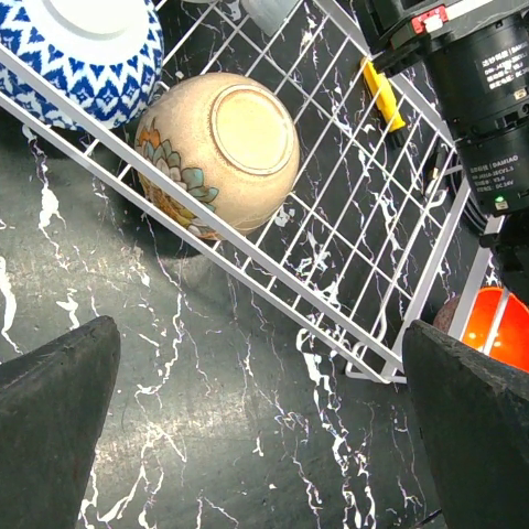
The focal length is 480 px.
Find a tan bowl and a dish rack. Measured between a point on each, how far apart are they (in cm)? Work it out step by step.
Tan bowl: pixel (215, 132), depth ~ 28.2 cm
Dish rack: pixel (342, 259), depth ~ 45.5 cm
Offset in the image plane ~ 12.5 cm
Depth offset = 45.5 - 28.2 = 17.3 cm
Total distance = sqrt(offset in the image plane**2 + depth offset**2) = sqrt(12.5**2 + 17.3**2) = 21.3 cm
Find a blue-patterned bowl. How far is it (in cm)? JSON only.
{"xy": [88, 41], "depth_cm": 26.1}
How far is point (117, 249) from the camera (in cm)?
35.0
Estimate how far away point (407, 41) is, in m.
0.256
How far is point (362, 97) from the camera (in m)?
0.495
